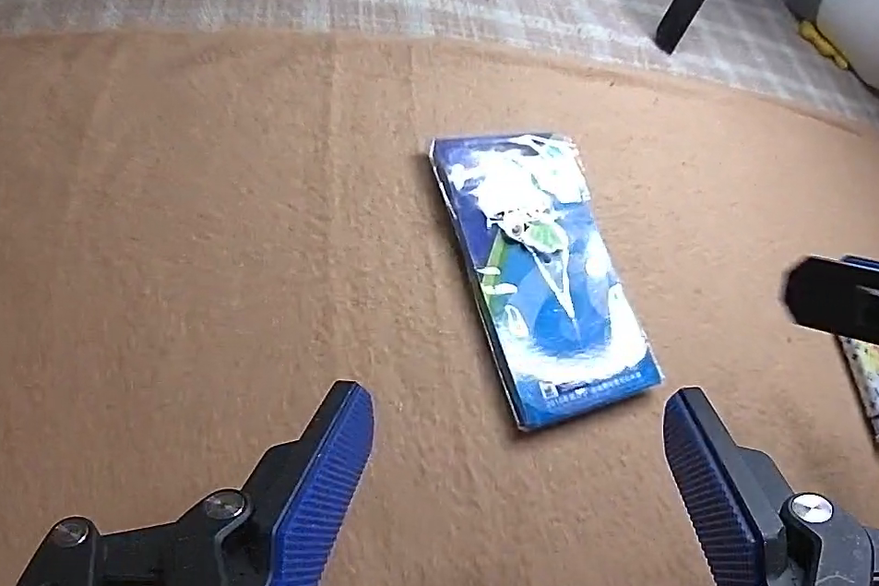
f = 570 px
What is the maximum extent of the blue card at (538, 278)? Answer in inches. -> ~4.3 in
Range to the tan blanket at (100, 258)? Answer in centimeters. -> ~14.7 cm
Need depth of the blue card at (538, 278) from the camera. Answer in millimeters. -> ~198 mm
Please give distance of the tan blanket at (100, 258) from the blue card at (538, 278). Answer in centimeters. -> ~15.0 cm
